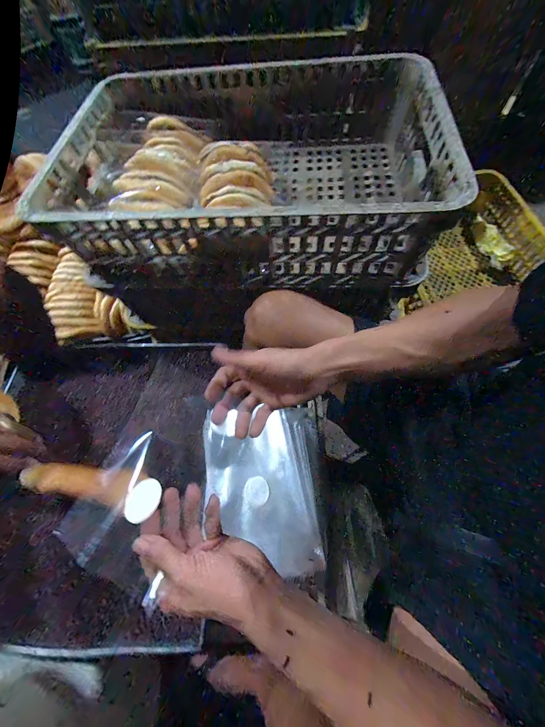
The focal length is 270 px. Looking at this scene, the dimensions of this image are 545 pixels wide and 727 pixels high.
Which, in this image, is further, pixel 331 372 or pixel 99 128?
pixel 99 128

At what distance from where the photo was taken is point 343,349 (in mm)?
298

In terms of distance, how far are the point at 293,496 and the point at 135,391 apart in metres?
0.343

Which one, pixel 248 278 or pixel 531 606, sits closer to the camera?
pixel 531 606

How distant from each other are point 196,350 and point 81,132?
43.1 cm

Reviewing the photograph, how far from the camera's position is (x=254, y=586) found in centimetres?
23.8

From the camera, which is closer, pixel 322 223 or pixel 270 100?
pixel 322 223

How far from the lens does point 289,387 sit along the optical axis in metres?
0.318

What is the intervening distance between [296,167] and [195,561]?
2.318 feet

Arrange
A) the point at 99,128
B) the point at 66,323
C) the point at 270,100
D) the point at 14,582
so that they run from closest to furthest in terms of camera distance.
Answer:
the point at 14,582 → the point at 99,128 → the point at 270,100 → the point at 66,323

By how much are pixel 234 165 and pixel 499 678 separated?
27.21 inches

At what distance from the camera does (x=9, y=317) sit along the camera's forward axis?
1.770 feet

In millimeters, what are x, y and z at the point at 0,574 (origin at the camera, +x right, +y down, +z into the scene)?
(-422, 327, 419)

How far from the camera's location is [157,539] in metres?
0.249

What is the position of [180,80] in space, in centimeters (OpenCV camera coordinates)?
(-18.2, -56.4, 53.8)

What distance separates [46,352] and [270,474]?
21.33 inches

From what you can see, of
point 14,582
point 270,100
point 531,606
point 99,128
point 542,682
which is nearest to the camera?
point 542,682

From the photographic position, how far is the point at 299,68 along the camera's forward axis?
0.491 meters

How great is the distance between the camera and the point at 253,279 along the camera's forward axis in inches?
17.94

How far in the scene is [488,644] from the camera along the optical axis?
0.248 metres

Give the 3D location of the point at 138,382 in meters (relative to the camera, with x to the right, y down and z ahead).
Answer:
(-0.260, 0.037, 0.523)

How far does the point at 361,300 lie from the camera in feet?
1.534

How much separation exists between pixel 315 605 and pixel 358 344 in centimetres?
25.0
